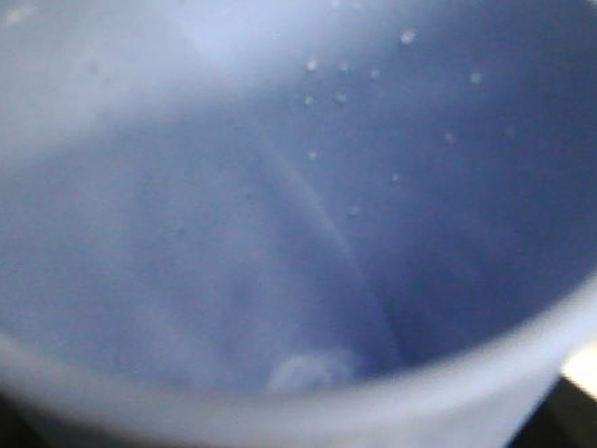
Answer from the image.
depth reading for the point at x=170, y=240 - 12.3 cm
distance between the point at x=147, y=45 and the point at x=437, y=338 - 7.3 cm
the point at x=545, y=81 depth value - 8.0 cm
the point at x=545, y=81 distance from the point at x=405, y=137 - 3.1 cm
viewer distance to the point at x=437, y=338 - 12.4 cm
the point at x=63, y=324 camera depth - 10.2 cm
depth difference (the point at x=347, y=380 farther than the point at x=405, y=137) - 3.9 cm
